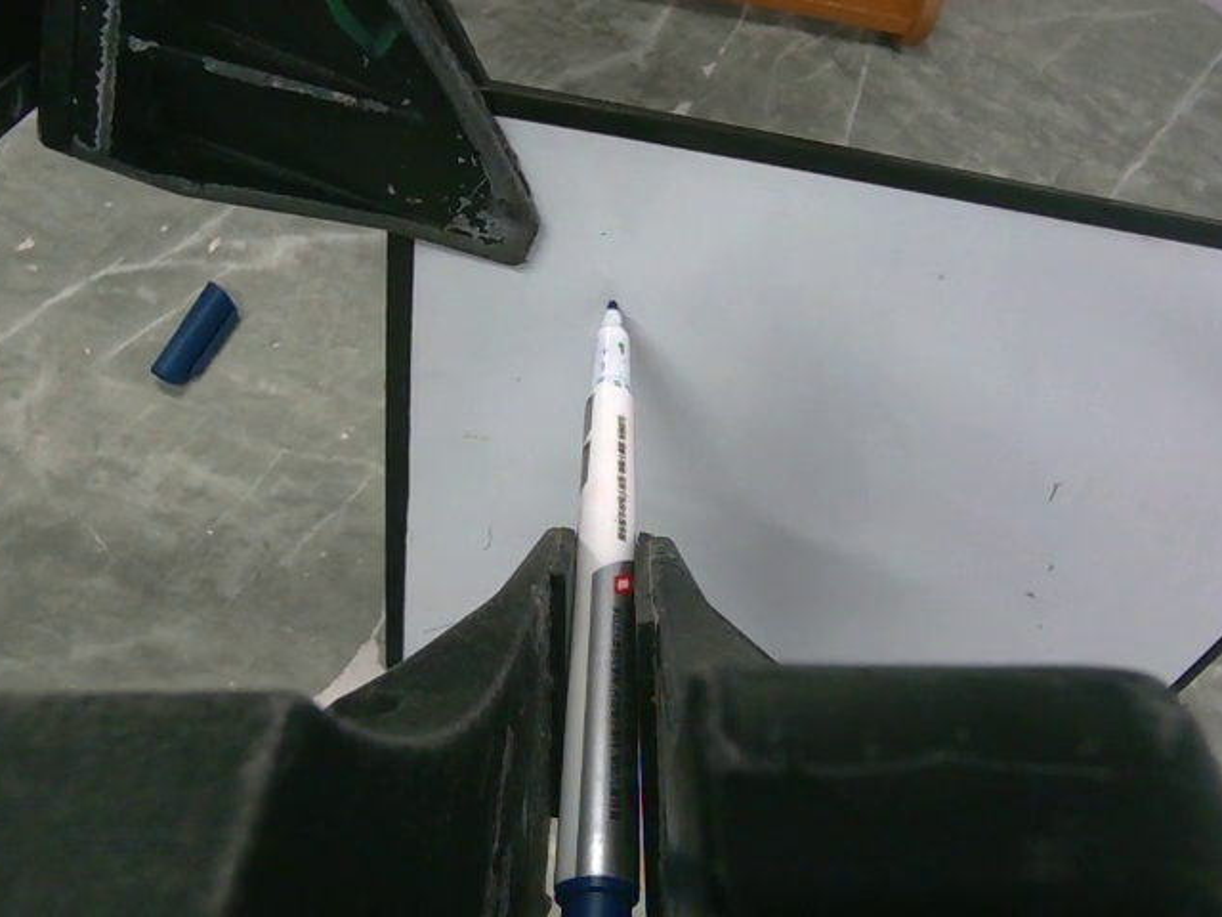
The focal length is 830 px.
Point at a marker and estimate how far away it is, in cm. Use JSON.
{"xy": [598, 826], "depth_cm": 10.4}
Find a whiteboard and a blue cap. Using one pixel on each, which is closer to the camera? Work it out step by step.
Whiteboard: pixel (1014, 428), depth ≈ 23.1 cm
Blue cap: pixel (210, 319), depth ≈ 31.8 cm
Comparison: 23.1 < 31.8
Closer: whiteboard
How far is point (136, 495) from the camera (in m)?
0.306
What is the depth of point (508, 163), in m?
0.167
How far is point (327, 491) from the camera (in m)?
0.322
